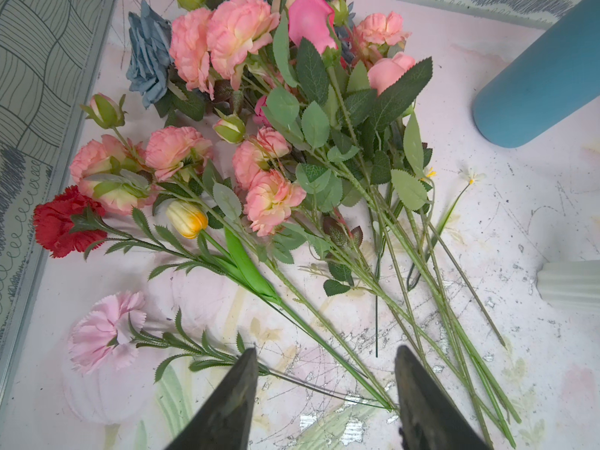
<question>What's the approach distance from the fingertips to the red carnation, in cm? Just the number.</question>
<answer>15.4</answer>
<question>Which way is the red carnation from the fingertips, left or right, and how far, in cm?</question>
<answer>25.5 to the left</answer>
